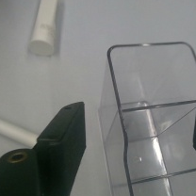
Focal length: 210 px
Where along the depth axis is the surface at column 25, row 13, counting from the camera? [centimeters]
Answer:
It's about 27.0 cm away.
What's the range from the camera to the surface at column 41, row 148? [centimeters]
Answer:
It's about 6.8 cm away.
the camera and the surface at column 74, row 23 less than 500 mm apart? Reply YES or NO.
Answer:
YES.
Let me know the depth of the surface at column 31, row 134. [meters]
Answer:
The camera is 0.199 m from the surface at column 31, row 134.
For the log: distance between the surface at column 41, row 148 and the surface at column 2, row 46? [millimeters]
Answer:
That's roughly 214 mm.
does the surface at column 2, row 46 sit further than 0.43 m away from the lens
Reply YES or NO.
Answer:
NO.
